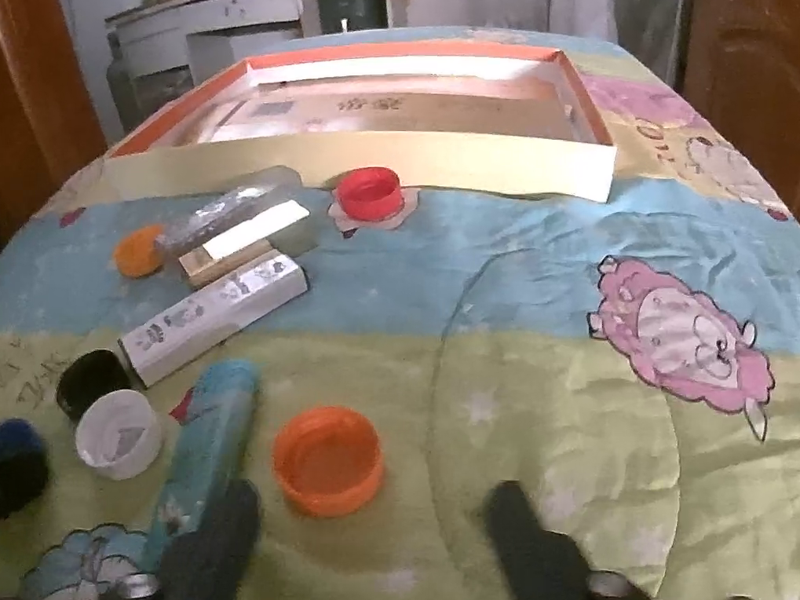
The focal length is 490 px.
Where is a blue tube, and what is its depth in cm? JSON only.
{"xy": [201, 469], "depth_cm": 13.0}
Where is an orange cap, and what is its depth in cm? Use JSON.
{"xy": [328, 458], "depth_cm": 13.4}
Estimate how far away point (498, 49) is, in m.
0.348
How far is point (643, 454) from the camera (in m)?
0.129
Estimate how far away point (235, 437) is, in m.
0.138
